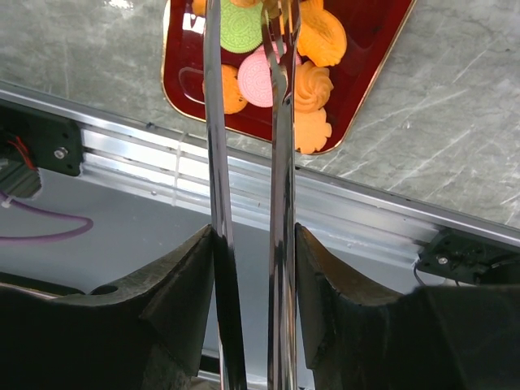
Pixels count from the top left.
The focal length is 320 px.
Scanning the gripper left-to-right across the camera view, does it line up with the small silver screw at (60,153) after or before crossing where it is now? Before.
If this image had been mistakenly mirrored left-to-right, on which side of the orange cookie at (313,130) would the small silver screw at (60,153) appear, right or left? Right.
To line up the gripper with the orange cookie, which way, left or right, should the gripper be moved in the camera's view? Right.
